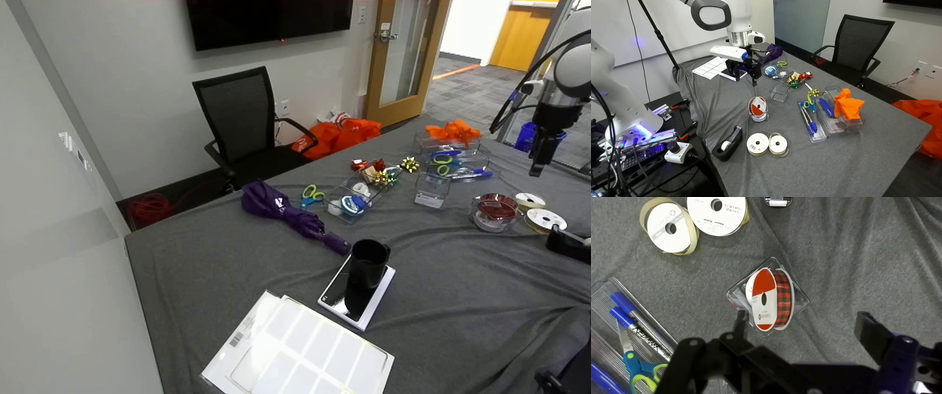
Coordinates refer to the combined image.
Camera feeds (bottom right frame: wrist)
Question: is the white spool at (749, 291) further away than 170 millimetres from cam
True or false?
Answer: true

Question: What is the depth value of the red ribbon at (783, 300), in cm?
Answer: 27.3 centimetres

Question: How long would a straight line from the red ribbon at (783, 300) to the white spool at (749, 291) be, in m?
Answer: 0.108 metres

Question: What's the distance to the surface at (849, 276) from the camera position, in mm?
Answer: 385 millimetres

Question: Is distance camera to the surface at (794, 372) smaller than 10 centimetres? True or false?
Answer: true

